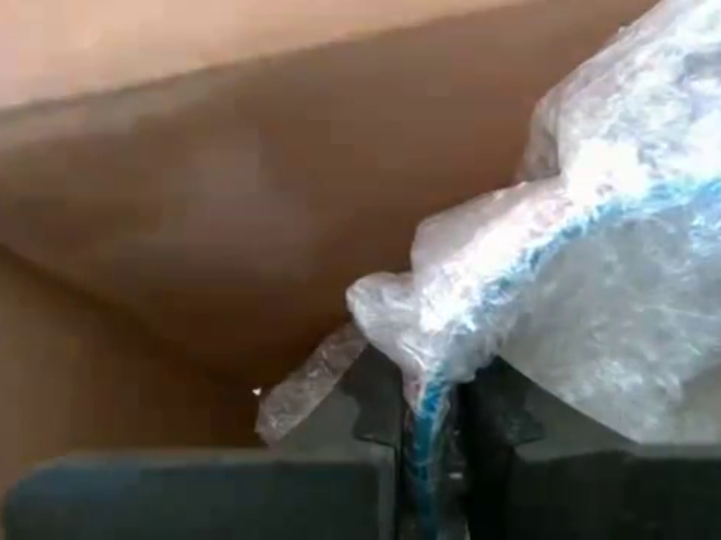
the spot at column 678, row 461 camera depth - 3.4 cm.
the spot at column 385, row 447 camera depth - 5.6 cm.
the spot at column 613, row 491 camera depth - 3.7 cm.
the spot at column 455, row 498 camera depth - 7.9 cm.
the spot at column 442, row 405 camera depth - 7.7 cm.
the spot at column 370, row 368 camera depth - 8.2 cm.
